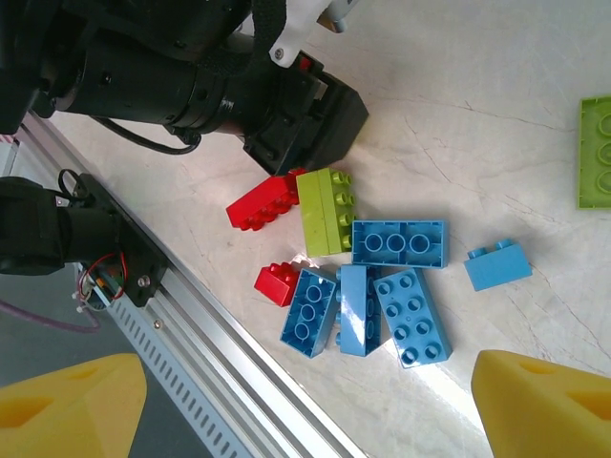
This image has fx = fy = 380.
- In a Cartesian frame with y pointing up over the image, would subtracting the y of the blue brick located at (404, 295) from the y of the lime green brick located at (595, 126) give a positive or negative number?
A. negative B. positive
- B.
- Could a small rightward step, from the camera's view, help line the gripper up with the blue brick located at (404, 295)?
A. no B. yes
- B.
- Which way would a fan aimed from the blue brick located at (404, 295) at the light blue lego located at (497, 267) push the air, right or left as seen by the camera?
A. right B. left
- A.
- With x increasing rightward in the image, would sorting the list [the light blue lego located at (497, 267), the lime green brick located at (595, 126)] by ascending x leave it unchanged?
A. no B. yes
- B.
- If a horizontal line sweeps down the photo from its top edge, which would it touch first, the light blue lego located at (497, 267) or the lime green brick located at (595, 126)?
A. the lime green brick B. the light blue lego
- A.
